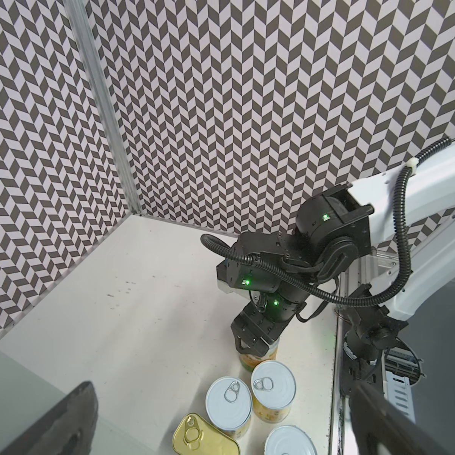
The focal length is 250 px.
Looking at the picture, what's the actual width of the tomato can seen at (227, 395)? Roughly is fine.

7 cm or so.

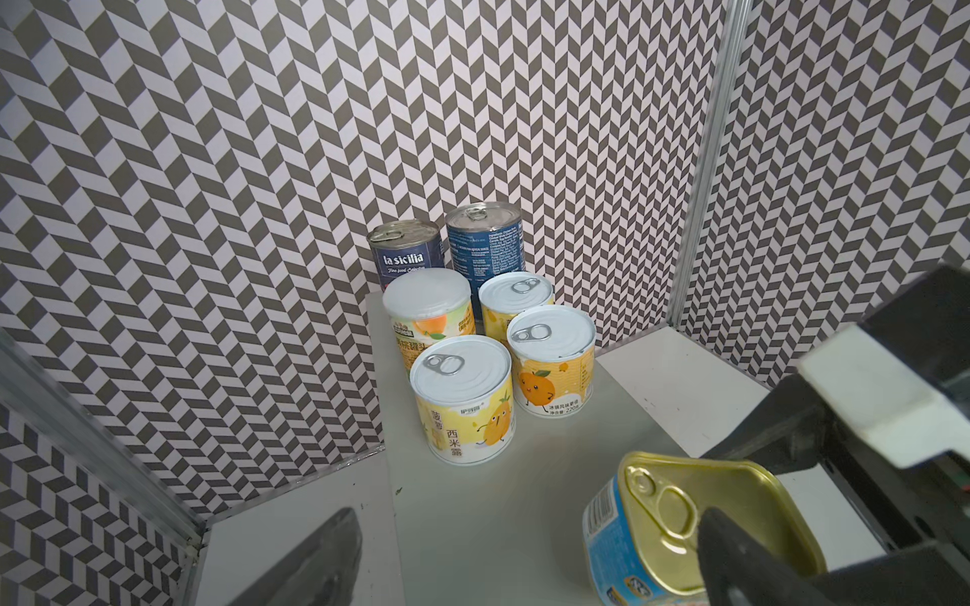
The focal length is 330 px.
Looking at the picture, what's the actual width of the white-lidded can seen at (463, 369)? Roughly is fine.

7 cm or so.

